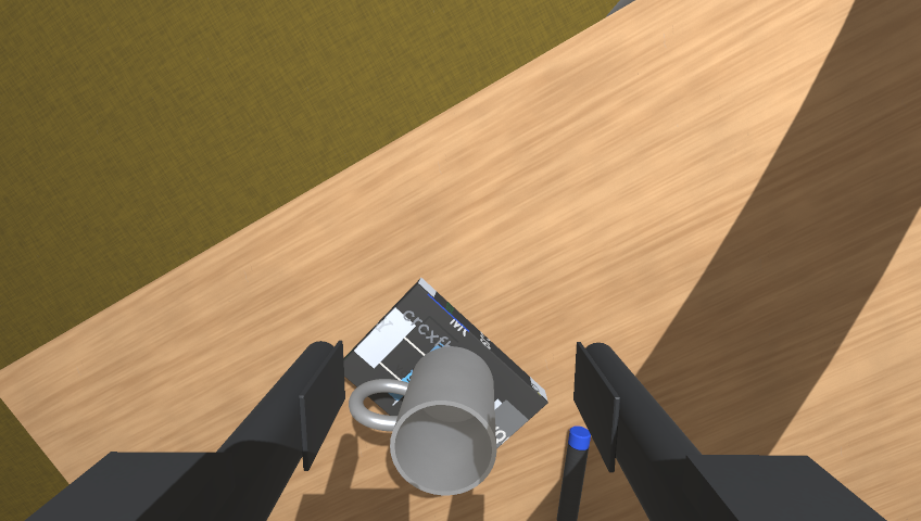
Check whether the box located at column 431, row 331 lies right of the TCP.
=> Nope
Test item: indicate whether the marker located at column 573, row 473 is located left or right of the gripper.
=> I'd say right.
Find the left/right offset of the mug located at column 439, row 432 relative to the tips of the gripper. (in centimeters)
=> It comes to 1.6 centimeters left.
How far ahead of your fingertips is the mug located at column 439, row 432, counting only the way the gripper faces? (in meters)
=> It's 0.186 meters.
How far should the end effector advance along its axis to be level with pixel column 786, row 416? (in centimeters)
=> 21.5 centimeters forward.
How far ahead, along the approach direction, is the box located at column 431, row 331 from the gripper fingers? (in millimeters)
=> 205 millimeters from the fingertips.
